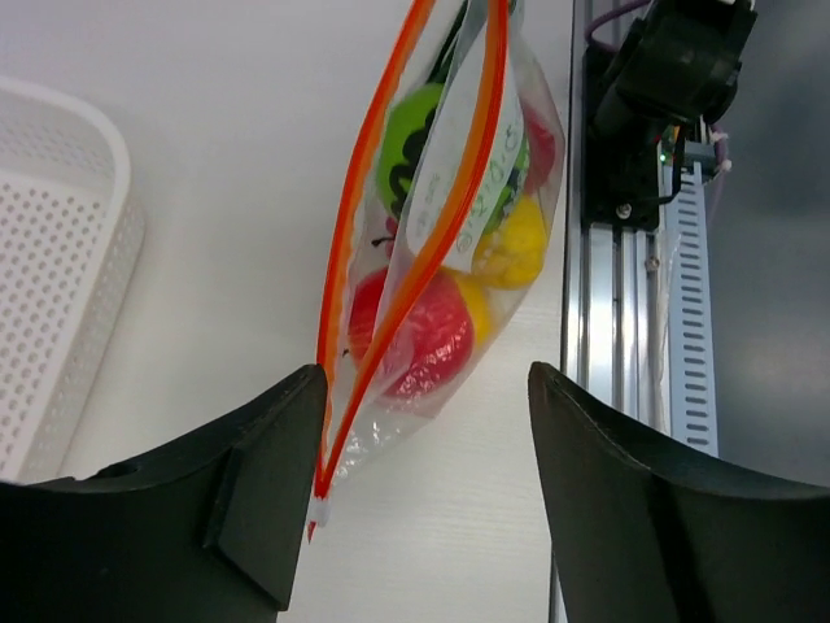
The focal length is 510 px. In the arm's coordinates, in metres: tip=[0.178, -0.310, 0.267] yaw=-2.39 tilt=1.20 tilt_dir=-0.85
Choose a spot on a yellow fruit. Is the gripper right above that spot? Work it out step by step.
Yellow fruit: at (509, 258)
Spot straight below the gripper: (407, 443)
Gap right in the image ~ 0.056 m
Gap up in the image ~ 0.095 m
Image right, in the arm's axes = (cos(yaw), sin(yaw)) = (cos(-2.39), sin(-2.39)) = (-0.731, -0.683)
Image up, in the arm's axes = (-sin(yaw), cos(yaw)) = (0.683, -0.731)
Move = gap right * image right + gap up * image up = 0.056 * (-0.731, -0.683) + 0.095 * (0.683, -0.731) = (0.024, -0.108) m
Goal = tip + move = (0.178, -0.310) + (0.024, -0.108) = (0.202, -0.418) m
Length of the move = sqrt(0.024**2 + (-0.108)**2) = 0.111 m
Lined up (within 0.02 m)? 0.111 >= 0.02, so no
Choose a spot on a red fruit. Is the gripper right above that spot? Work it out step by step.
Red fruit: at (436, 331)
Spot straight below the gripper: (407, 443)
Gap right in the image ~ 0.013 m
Gap up in the image ~ 0.047 m
Image right, in the arm's axes = (cos(yaw), sin(yaw)) = (cos(-2.39), sin(-2.39)) = (-0.731, -0.683)
Image up, in the arm's axes = (-sin(yaw), cos(yaw)) = (0.683, -0.731)
Move = gap right * image right + gap up * image up = 0.013 * (-0.731, -0.683) + 0.047 * (0.683, -0.731) = (0.023, -0.043) m
Goal = tip + move = (0.178, -0.310) + (0.023, -0.043) = (0.201, -0.353) m
Length of the move = sqrt(0.023**2 + (-0.043)**2) = 0.049 m
Lined up (within 0.02 m)? 0.049 >= 0.02, so no
